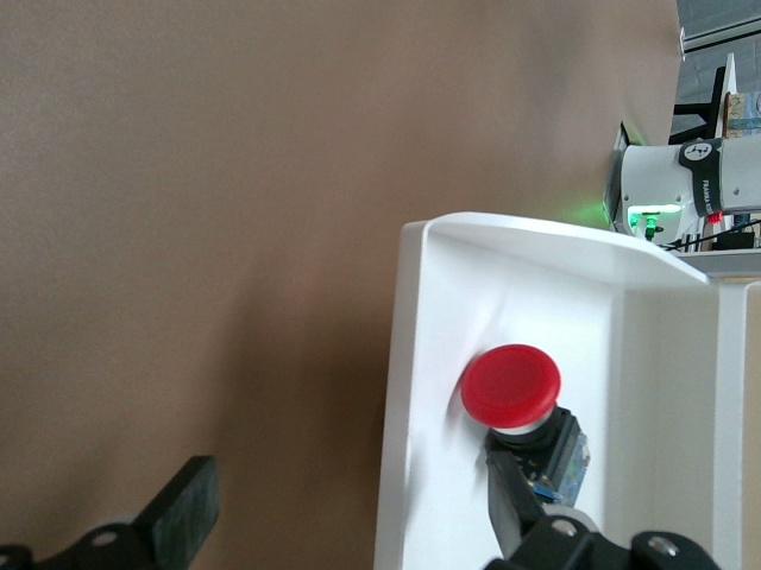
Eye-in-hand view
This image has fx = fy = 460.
Operator: Would the red cap @ [511, 385] make it through a 10 centimetres-wide passage?
Robot: yes
